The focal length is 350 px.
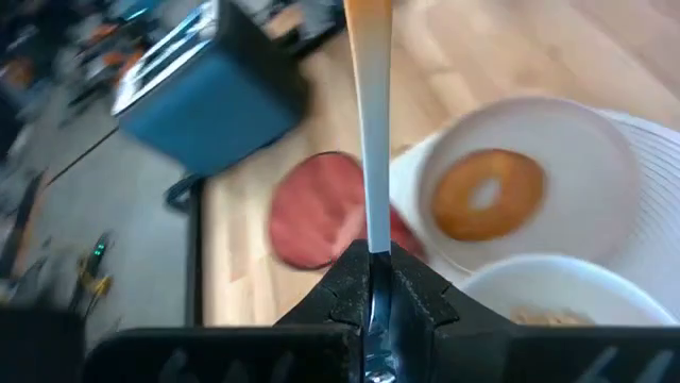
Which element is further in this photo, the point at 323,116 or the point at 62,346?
the point at 62,346

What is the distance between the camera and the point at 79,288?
2.650m

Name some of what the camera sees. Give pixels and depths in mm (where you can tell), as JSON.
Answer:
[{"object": "toaster", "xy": [203, 101], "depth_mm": 465}, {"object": "thin pale utensil", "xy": [371, 118]}, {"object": "pink tumbler", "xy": [320, 207]}]

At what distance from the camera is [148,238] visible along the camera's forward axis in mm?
2402

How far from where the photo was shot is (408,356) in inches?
2.81

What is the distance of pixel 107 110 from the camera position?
12.667ft

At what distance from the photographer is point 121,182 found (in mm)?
2996

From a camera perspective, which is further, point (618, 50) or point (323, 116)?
point (323, 116)

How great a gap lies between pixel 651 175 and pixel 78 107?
5.643 m

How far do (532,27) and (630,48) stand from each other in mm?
102

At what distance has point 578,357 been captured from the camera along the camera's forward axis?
0.036m

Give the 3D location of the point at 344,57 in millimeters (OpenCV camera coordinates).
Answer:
(3, -220, 553)

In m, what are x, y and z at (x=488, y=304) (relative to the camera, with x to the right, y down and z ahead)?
(0.113, 0.085, 0.266)

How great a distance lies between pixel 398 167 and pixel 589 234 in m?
0.200

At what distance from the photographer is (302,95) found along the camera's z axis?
0.537 meters

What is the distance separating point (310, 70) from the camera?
23.20 inches

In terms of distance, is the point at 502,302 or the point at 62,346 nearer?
the point at 502,302

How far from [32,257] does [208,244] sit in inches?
150.25
